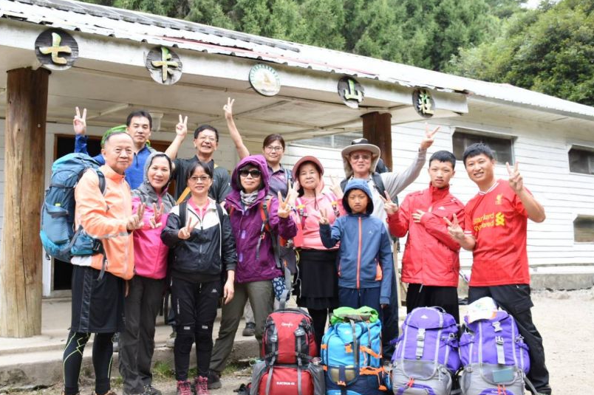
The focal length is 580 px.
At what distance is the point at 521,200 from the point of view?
4211mm

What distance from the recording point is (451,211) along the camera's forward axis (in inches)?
183

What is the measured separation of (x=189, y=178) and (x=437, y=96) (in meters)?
3.79

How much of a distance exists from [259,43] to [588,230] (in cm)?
964

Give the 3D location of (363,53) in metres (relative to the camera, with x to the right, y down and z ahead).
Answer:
(2.80, -6.12, 24.56)

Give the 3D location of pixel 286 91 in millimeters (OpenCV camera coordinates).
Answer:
(-115, -1129, 6115)

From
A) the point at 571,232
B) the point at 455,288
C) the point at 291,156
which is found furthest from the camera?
the point at 571,232

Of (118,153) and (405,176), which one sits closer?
(118,153)

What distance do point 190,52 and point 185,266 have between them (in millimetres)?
1970

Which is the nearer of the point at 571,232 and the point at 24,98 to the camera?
the point at 24,98

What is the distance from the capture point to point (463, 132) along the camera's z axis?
1178cm

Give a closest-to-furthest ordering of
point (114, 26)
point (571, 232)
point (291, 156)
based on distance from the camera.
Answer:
point (114, 26)
point (291, 156)
point (571, 232)

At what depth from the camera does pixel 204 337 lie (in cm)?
429

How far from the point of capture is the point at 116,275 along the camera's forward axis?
12.5 ft

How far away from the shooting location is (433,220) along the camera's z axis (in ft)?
15.2

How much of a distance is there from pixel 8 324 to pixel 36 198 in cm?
107

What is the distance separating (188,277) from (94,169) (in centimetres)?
103

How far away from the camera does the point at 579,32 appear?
21.6 meters

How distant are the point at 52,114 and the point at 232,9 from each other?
13676 mm

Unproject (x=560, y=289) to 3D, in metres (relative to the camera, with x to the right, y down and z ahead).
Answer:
(5.60, 1.96, 12.66)

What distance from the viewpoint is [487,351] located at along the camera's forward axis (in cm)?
409

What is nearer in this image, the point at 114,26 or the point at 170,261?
the point at 170,261

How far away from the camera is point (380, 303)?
4.63 metres
